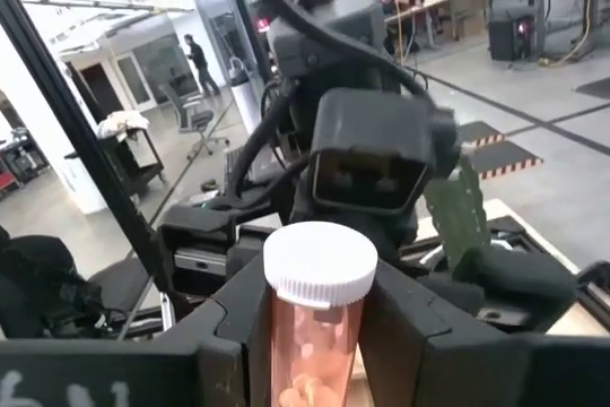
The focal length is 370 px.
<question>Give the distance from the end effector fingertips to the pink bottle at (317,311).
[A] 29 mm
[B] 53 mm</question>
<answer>[A]</answer>
